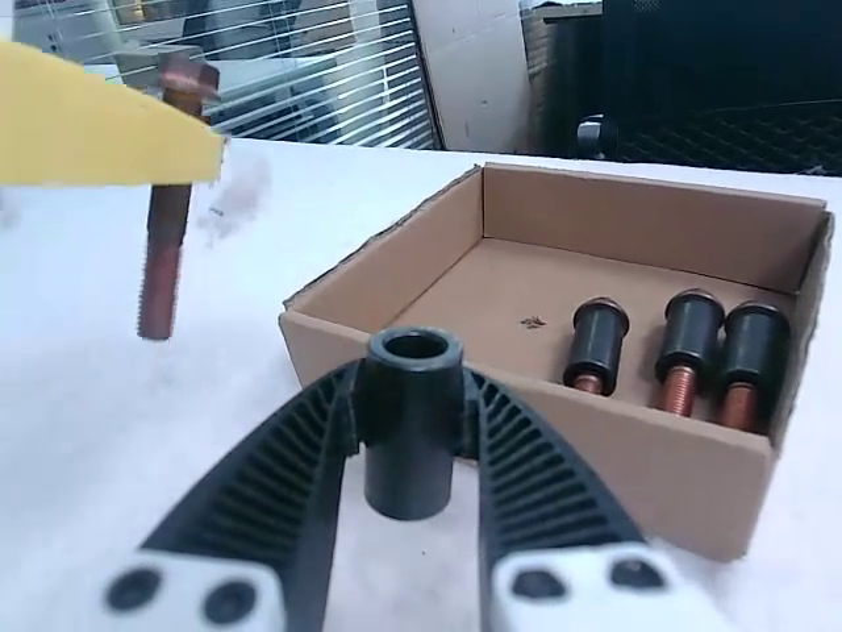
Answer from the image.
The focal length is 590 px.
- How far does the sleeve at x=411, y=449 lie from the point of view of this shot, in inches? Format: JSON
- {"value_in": 4.5}
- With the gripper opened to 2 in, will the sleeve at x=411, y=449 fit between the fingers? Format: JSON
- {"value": true}
